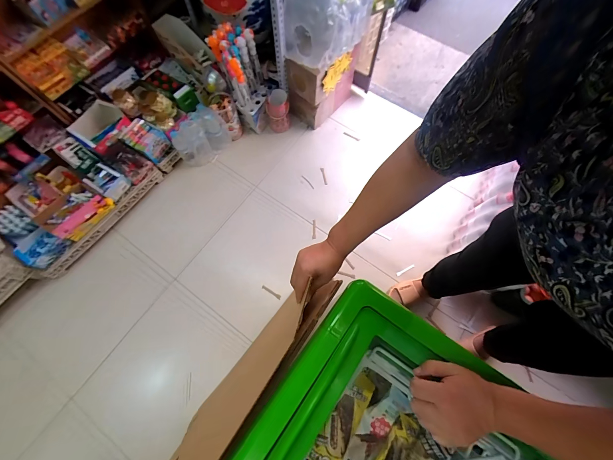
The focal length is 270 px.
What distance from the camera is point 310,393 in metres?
0.40

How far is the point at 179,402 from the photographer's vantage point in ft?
3.78

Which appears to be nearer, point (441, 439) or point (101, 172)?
point (441, 439)

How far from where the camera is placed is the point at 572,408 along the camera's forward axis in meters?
0.32

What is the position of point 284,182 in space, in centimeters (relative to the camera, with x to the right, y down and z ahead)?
(-11.7, -25.7, 143.8)

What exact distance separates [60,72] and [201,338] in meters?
1.25

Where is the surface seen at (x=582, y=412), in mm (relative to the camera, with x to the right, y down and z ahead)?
(312, 206, 305)

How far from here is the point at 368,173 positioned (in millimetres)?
1486

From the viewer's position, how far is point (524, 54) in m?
0.20

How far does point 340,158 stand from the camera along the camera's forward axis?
150.1 centimetres

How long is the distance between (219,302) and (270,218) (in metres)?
0.45

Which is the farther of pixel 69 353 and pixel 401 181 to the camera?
pixel 69 353

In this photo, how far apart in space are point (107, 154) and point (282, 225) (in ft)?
2.75

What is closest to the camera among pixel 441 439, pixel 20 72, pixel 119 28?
pixel 441 439

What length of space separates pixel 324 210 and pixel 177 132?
2.573 feet

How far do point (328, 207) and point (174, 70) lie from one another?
1.06m

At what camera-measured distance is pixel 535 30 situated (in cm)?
18.8

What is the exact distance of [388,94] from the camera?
1596mm

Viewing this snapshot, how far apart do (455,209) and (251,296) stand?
107.2 centimetres

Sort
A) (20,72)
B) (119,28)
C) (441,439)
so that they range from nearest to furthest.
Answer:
(441,439), (20,72), (119,28)

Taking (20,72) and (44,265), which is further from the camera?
(44,265)

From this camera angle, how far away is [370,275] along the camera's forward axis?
1.30 metres

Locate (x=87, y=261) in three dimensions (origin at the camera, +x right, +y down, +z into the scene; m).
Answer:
(-1.030, 0.147, 1.271)
